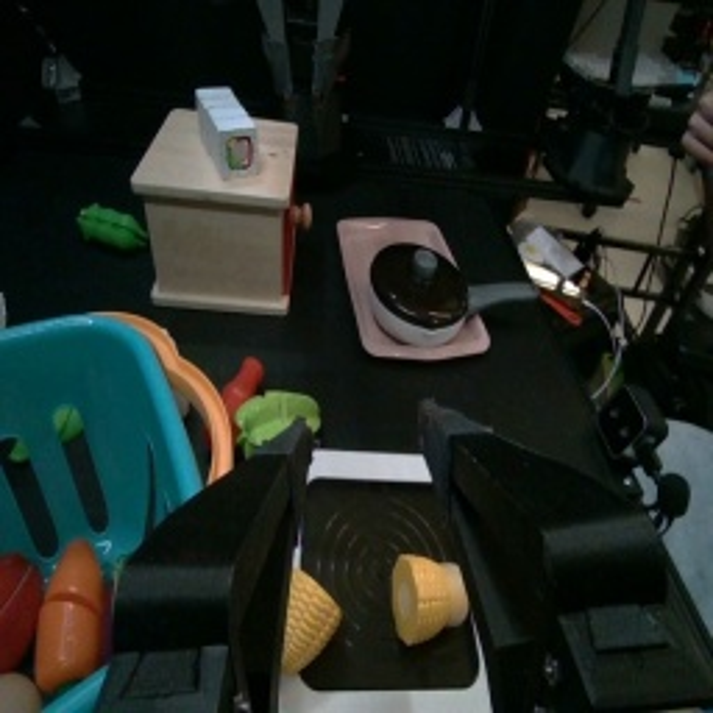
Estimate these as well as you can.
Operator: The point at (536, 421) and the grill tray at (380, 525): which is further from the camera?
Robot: the point at (536, 421)
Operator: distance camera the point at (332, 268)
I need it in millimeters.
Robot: ~493 mm
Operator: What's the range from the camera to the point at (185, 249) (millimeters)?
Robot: ~412 mm
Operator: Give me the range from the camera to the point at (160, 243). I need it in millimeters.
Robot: ~410 mm
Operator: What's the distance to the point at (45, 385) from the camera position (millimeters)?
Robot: ~240 mm
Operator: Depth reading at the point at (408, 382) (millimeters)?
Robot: ~402 mm
